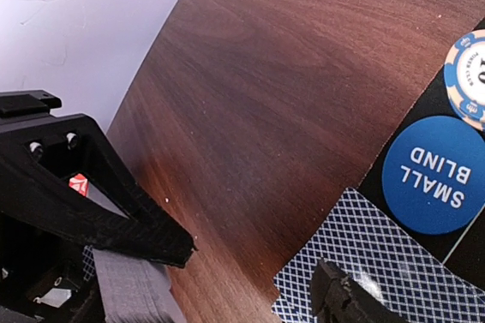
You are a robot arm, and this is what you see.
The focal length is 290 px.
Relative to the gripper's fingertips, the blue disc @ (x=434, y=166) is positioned 86 millimeters right, 35 millimeters up and 16 millimeters forward.
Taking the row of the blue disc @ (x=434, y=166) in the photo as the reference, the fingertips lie below it.
